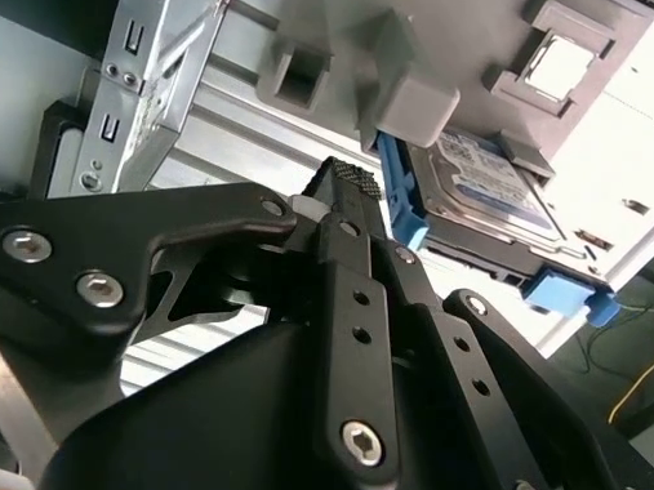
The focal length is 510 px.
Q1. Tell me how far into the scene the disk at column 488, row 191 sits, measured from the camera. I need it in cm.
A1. Its depth is about 27.8 centimeters.

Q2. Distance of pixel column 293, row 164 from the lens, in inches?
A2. Roughly 15.3 inches.

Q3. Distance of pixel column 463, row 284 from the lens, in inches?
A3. 17.9 inches.

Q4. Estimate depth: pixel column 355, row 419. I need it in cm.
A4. The depth is 6.8 centimeters.

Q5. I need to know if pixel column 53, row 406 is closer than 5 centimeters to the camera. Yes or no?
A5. No

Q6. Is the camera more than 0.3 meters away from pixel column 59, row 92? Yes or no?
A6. No

